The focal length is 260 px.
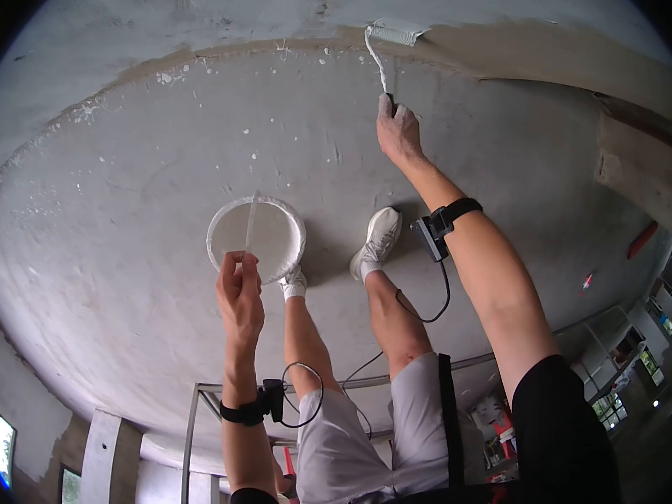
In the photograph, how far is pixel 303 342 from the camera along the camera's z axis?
2.106 ft

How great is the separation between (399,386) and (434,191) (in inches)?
14.69

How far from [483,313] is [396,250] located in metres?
0.76

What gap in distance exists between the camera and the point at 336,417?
0.46 meters

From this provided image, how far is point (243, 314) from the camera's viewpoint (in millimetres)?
304

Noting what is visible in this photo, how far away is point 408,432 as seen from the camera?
0.39 m

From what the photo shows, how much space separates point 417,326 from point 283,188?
21.89 inches

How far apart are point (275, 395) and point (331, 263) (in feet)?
2.14

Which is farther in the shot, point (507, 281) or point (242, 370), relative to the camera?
point (242, 370)

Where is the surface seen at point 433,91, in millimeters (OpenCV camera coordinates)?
(305, -517, 665)

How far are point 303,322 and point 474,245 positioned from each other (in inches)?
21.70

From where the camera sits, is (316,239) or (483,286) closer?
(483,286)

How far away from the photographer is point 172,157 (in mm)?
664

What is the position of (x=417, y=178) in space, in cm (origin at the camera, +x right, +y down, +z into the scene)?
(11.6, -10.6, 34.6)

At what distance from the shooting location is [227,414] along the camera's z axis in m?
0.29

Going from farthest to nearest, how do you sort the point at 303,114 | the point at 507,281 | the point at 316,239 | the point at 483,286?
the point at 316,239
the point at 303,114
the point at 483,286
the point at 507,281

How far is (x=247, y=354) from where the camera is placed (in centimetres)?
31.4

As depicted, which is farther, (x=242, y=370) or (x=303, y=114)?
(x=303, y=114)

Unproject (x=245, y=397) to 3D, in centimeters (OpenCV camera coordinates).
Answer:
(-12.8, 20.3, 30.5)

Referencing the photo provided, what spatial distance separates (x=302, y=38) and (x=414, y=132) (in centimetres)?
40.0

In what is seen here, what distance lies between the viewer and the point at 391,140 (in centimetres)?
36.0

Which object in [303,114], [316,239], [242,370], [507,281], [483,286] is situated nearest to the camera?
[507,281]

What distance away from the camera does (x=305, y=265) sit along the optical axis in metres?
0.99
